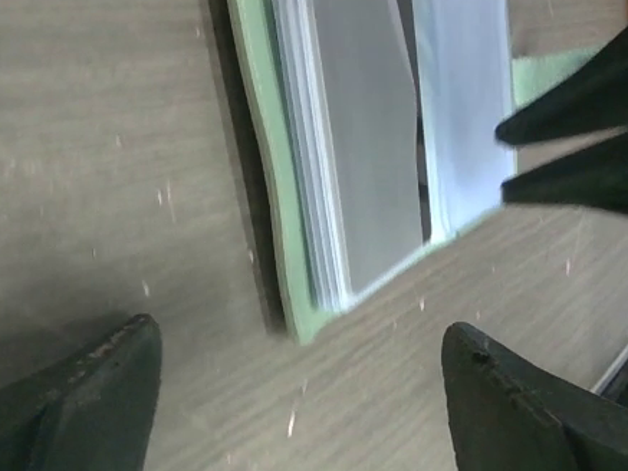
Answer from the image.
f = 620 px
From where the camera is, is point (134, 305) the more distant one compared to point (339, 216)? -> No.
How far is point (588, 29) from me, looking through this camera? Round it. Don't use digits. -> Thirty-six centimetres.
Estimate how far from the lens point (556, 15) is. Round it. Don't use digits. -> Thirty-two centimetres.
